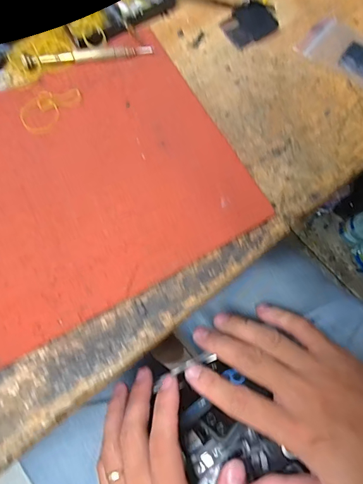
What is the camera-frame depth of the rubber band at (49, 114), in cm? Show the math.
Opposite edges: (30, 132), (77, 88)
Physical size across the line of sight ~ 5.1 cm
Size in pixels = sqrt((77 - 30)**2 + (132 - 88)**2) = 64 px
Focal length ~ 370 px
Distance = focal length * physical size / size in pixels = 370 * 5.1 / 64 = 29.5 cm
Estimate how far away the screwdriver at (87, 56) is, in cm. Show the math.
Opposite edges: (22, 62), (152, 48)
Physical size across the line of sight ~ 10.6 cm
Size in pixels = sqrt((152 - 22)**2 + (62 - 48)**2) = 131 px
Distance = focal length * physical size / size in pixels = 370 * 10.6 / 131 = 29.9 cm
